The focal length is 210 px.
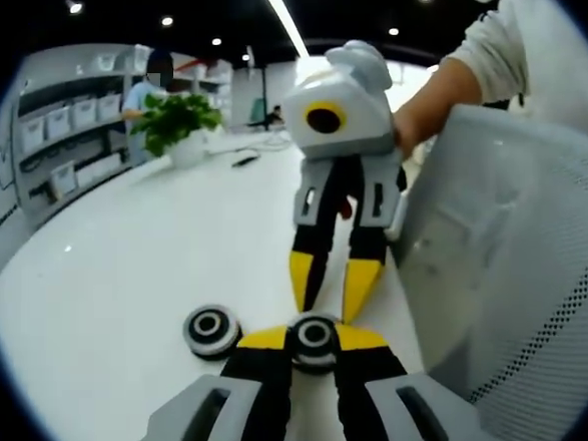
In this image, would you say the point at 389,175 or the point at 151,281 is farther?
the point at 151,281

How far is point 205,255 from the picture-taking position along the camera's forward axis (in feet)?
0.76

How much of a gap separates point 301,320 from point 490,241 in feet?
0.54

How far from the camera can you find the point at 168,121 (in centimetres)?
58.9

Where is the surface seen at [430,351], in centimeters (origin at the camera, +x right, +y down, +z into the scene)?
(10.2, 9.9, 11.4)

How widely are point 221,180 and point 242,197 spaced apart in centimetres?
15.4

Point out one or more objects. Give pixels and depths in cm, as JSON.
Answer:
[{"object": "wheel", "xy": [315, 338], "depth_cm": 11.6}]

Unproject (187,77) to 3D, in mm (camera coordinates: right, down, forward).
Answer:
(-1738, -2282, 2533)

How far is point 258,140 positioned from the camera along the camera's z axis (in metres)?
1.20

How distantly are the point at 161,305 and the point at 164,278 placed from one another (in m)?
0.04

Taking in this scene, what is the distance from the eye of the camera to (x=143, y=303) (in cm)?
16.0

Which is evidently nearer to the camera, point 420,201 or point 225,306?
point 225,306

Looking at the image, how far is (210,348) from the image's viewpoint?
0.11 m

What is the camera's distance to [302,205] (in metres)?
0.17

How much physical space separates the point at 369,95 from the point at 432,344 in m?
0.19

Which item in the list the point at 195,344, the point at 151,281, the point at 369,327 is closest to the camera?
the point at 195,344

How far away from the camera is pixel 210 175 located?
0.55 metres

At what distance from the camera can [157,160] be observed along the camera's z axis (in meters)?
1.07
